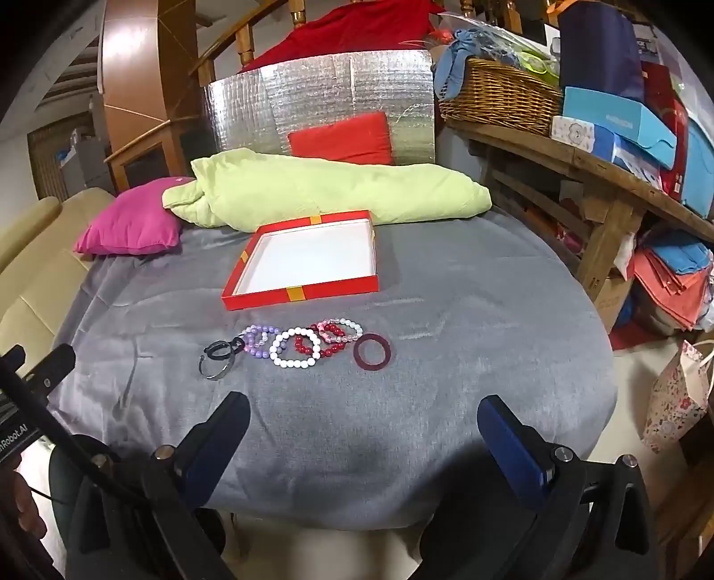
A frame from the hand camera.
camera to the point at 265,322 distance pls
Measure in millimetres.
403 mm
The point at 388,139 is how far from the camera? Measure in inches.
37.7 in
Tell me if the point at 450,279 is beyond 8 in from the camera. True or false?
true
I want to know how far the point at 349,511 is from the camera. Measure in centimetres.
26.4 cm
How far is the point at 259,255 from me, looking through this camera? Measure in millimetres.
561 mm
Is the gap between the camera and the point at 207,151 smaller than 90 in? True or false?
true
